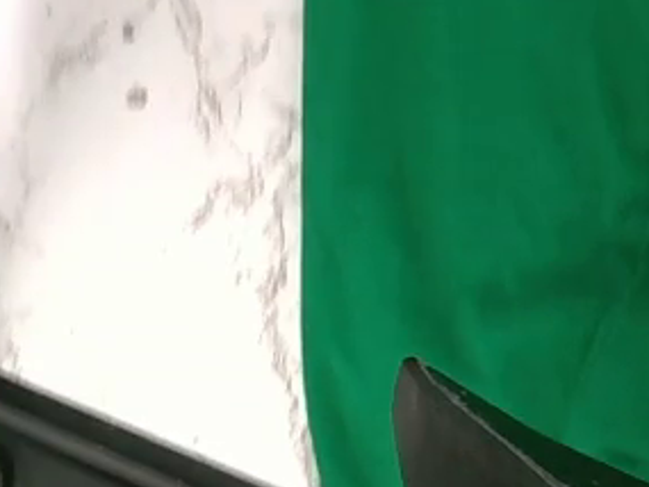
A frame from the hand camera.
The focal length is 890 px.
Operator: Distance between the spot at pixel [508, 335] and the spot at pixel [55, 246] please
Give it in m. Round it.
Robot: about 0.20 metres
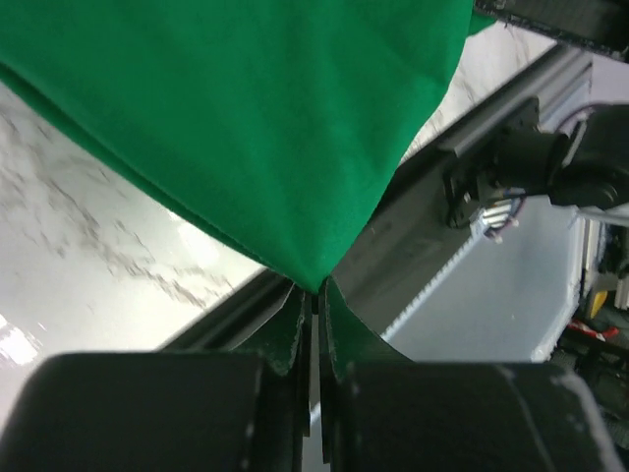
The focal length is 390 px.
Operator: Distance between the spot at pixel [476, 87] and the spot at pixel [335, 83] please
Give it in m. Round it.
Robot: about 0.25 metres
